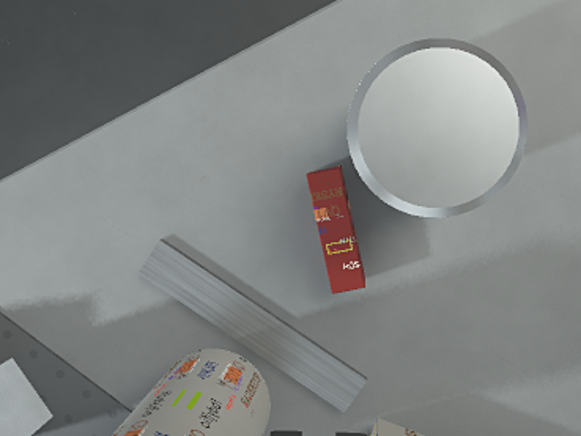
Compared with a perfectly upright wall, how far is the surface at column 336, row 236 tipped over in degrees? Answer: 90°.
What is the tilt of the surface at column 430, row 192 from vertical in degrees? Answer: 90°.
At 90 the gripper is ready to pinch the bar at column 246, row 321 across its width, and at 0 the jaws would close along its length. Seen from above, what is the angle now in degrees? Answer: 32°.
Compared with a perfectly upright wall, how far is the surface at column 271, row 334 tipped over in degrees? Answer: 90°.
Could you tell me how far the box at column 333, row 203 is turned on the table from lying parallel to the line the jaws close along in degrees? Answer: 76°.
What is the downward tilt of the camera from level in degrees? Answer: 80°.
